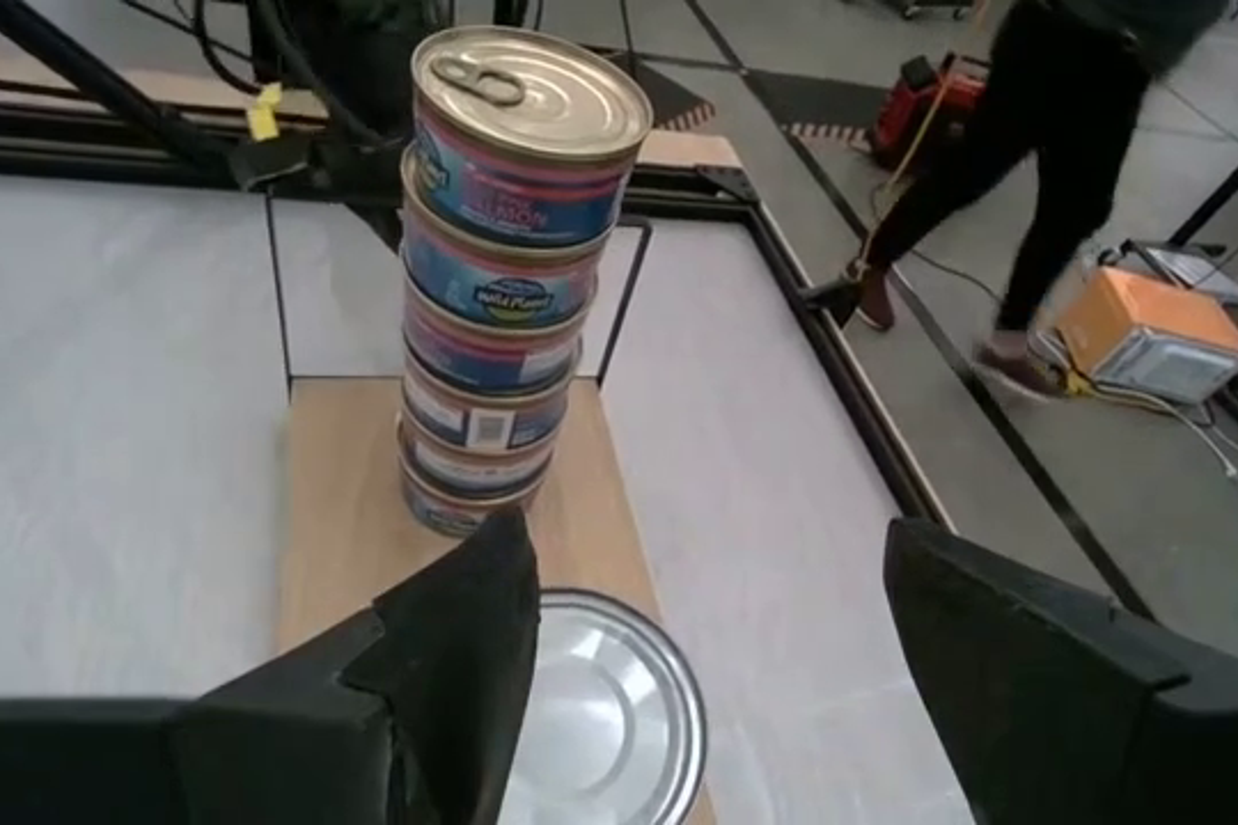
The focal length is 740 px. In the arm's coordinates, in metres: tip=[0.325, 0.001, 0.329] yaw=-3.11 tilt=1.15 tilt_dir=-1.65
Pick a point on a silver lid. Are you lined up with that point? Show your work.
Silver lid: pixel (516, 83)
Going straight down, the gripper lands: below the image
Error right in the image ~ -0.055 m
Error up in the image ~ 0.216 m
Image right, in the arm's axes = (cos(yaw), sin(yaw)) = (cos(-3.11), sin(-3.11)) = (-1.000, -0.032)
Image up, in the arm's axes = (-sin(yaw), cos(yaw)) = (0.032, -1.000)
Move = error right * image right + error up * image up = -0.055 * (-1.000, -0.032) + 0.216 * (0.032, -1.000) = (0.062, -0.214) m
Target = tip + move = (0.325, 0.001) + (0.062, -0.214) = (0.387, -0.213) m
Length of the move = sqrt(0.062**2 + (-0.214)**2) = 0.223 m
Lined up (within 0.02 m)? 0.223 >= 0.02, so no
